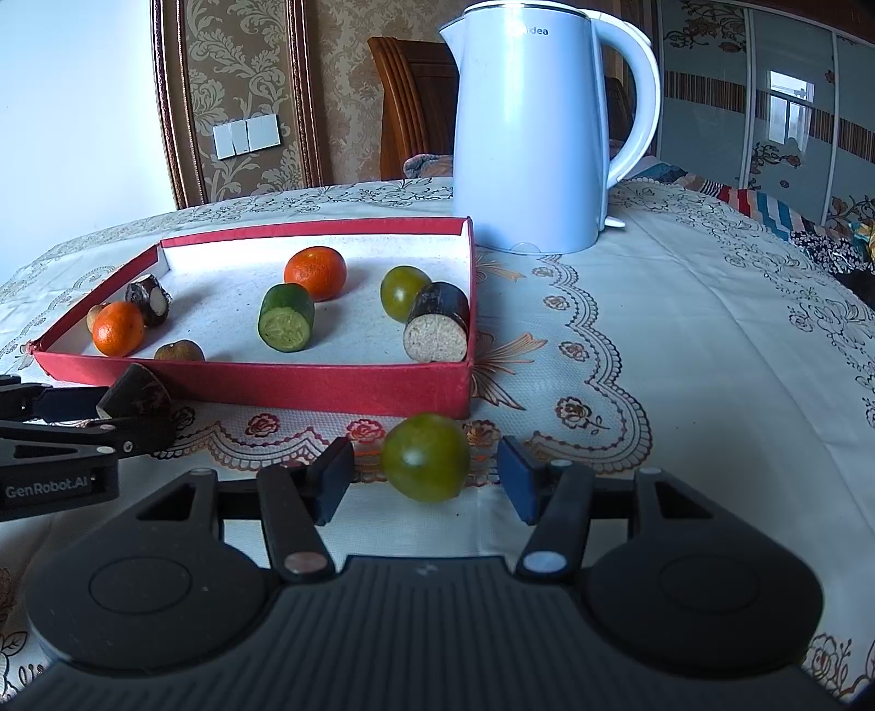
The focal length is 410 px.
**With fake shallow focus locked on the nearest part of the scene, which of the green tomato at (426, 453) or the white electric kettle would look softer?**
The white electric kettle

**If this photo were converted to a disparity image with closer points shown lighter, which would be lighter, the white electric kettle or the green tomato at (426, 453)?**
The green tomato

